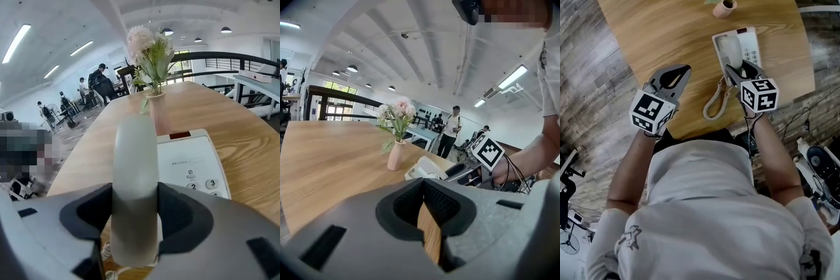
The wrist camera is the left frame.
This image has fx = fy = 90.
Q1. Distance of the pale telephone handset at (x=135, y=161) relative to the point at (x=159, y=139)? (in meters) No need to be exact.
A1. 0.10 meters

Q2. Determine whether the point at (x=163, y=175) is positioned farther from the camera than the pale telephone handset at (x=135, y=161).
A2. yes

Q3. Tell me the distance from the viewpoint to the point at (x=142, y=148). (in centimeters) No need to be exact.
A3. 10 centimeters

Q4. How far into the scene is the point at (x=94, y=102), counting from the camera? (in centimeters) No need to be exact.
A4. 443 centimeters

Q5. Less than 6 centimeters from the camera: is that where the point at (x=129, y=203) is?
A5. no

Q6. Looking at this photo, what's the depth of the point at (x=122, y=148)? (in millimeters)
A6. 95 millimeters

